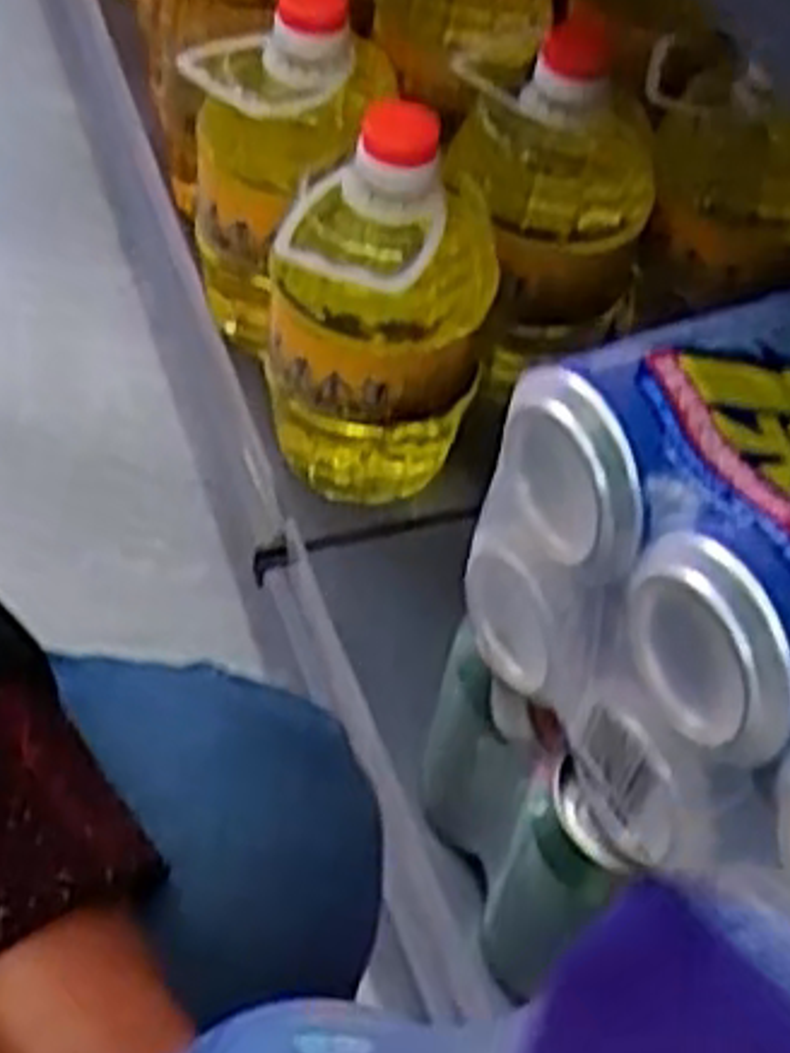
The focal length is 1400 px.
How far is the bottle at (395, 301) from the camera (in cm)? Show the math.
Opposite edges: (418, 102), (336, 499)
Physical span ~ 18.1 cm
Apparent span = sqrt((418 - 336)**2 + (499 - 102)**2) = 405 px
Distance = focal length * physical span / apparent span = 1400 * 18.1 / 405 = 62.6 cm
